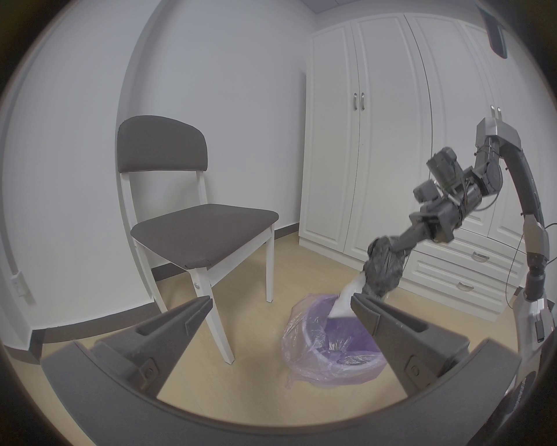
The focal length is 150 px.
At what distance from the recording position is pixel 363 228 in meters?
0.829

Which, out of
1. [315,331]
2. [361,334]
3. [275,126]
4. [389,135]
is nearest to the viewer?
[315,331]

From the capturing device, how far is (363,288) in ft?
0.804

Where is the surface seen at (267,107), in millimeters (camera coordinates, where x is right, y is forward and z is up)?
(-75, 916, 839)

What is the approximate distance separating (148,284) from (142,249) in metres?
0.173

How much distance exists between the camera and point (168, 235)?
30.3cm

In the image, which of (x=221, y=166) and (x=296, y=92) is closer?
(x=221, y=166)

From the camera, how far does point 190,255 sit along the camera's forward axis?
23.8cm

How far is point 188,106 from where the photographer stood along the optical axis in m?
0.592

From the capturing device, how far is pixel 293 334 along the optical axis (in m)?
0.306

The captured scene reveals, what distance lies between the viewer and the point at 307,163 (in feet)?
3.342

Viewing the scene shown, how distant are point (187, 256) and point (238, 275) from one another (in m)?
0.662

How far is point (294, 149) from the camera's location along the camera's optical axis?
4.018 ft

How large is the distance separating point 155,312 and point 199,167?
2.173 ft

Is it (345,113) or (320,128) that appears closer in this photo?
(345,113)

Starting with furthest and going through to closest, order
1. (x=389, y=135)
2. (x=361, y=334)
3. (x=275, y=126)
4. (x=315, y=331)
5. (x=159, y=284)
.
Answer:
1. (x=275, y=126)
2. (x=159, y=284)
3. (x=389, y=135)
4. (x=361, y=334)
5. (x=315, y=331)

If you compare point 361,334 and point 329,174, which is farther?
point 329,174

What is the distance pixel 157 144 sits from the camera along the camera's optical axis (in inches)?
15.52

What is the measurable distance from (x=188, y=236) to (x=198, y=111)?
75.9 cm

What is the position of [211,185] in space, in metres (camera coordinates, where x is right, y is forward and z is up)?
(-0.393, 0.831, 0.227)

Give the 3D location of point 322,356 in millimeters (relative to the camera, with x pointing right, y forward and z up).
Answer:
(92, 239, -270)

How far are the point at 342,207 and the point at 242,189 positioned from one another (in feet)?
2.186

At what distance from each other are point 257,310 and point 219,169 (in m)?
0.791
